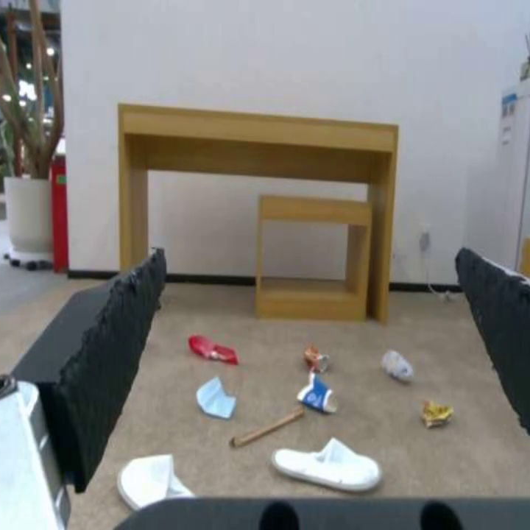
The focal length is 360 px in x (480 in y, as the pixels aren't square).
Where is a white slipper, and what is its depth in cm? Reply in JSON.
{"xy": [336, 468], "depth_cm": 82.3}
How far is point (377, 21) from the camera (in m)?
2.237
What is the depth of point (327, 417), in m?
1.052
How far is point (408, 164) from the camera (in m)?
2.357
